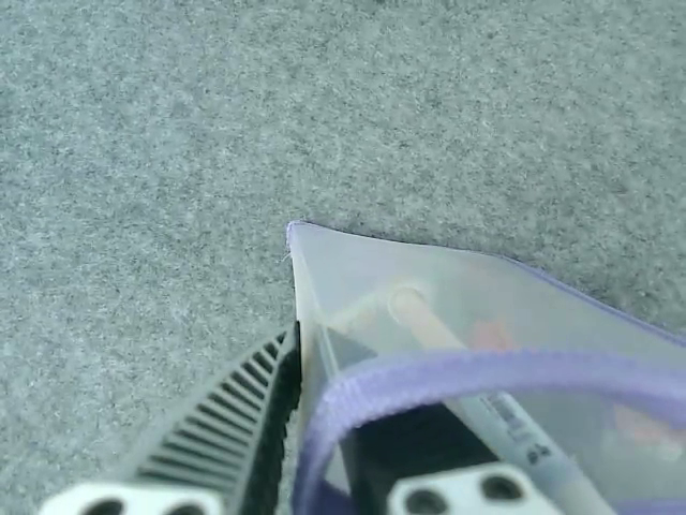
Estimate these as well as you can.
Question: Guess how far the spot at pixel [556, 136] is from the lens.
Answer: Depth: 30.9 cm.

Question: Guess how far the spot at pixel [59, 421] is from the lens.
Answer: Depth: 26.0 cm.

Question: Guess how far the pouch located at [354, 258] is from the lens.
Answer: Depth: 26.4 cm.

Question: Guess how far the spot at pixel [273, 378] is from the lens.
Answer: Depth: 11.2 cm.

Question: Guess how far the spot at pixel [672, 30] is from the lens.
Answer: Depth: 33.1 cm.

Question: Guess how far the spot at pixel [554, 47] is from the lens.
Answer: Depth: 32.3 cm.

Question: From the viewpoint of this shot, is the spot at pixel [452, 240] under 20 cm away? Return a boolean.
Answer: false

Question: please estimate depth for the spot at pixel [539, 200]
Answer: Somewhere near 30.1 cm.

